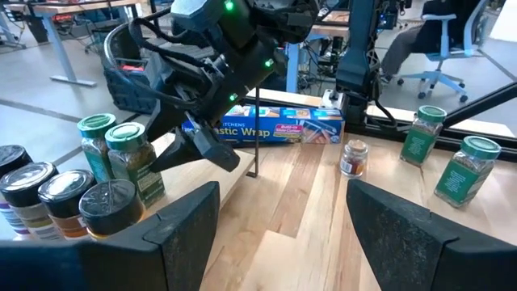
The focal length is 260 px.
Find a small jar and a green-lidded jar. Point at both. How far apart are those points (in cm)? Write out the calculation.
Small jar: pixel (354, 158), depth: about 45.8 cm
Green-lidded jar: pixel (471, 165), depth: about 37.1 cm
Gap across the image: about 13.8 cm
Depth gap = 45.8 - 37.1 = 8.7 cm
Distance = sqrt(gap across the image^2 + depth gap^2) = sqrt(13.8^2 + 8.7^2) = 16.3 cm
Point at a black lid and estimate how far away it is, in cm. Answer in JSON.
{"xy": [61, 191], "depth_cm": 22.7}
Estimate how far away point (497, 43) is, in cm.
402.3
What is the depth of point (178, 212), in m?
0.075
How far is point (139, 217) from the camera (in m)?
0.224
